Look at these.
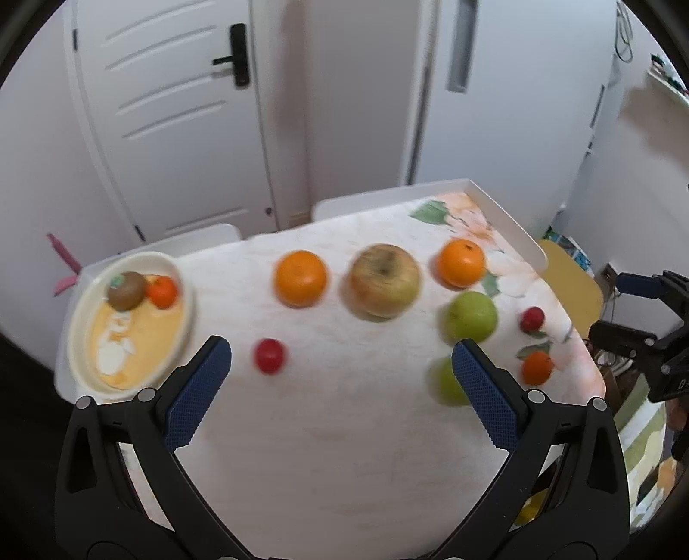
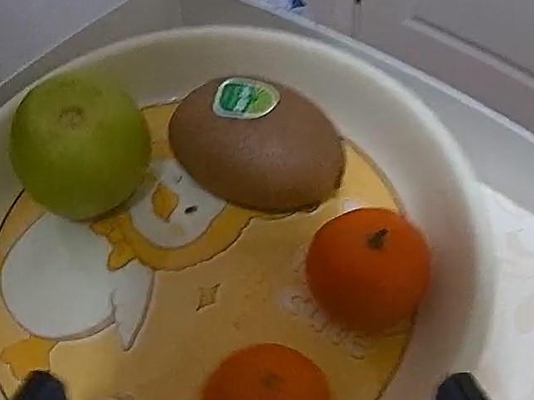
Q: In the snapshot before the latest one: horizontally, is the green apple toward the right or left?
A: Right.
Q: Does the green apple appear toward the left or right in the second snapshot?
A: Left.
